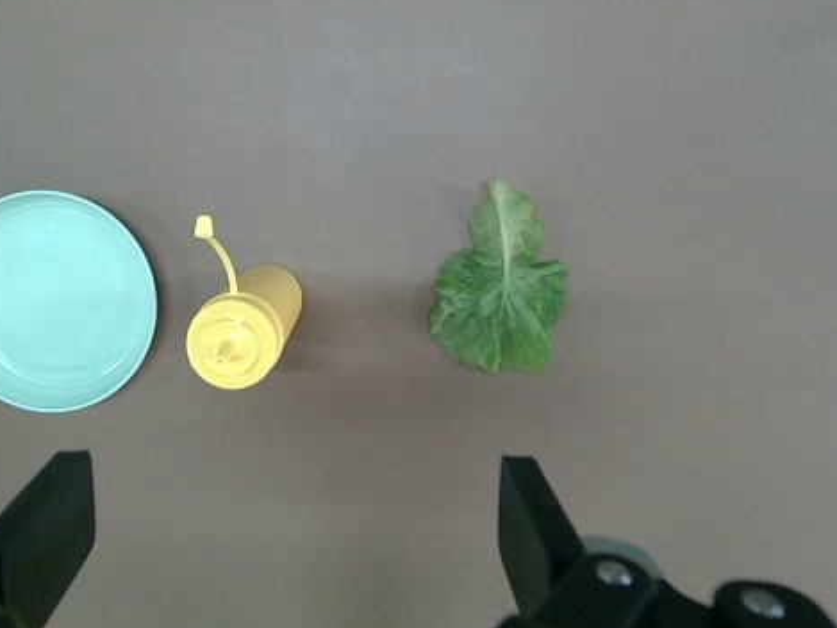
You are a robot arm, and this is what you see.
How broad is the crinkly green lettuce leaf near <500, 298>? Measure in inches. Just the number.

4.2

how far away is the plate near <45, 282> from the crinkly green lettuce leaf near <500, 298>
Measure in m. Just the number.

0.406

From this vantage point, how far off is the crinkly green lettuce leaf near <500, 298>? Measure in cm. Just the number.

59.8

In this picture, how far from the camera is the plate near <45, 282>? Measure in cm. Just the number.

62.2

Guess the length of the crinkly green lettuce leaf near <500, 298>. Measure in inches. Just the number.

6.1

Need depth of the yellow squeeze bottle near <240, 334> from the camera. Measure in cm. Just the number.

44.9

